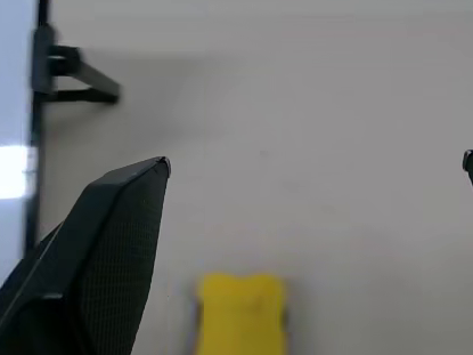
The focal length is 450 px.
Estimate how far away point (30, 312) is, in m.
0.056
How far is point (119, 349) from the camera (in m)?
0.073
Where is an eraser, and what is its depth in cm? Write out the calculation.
Location: (239, 337)
Edge pixels: (198, 337), (286, 340)
Span in pixels = √((286 - 198)² + (340 - 337)²) = 88 px
Physical span ≈ 3.2 cm
Depth = focal length × physical span / span in pixels = 450 × 3.2 / 88 = 16.4 cm
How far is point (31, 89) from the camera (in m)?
0.195
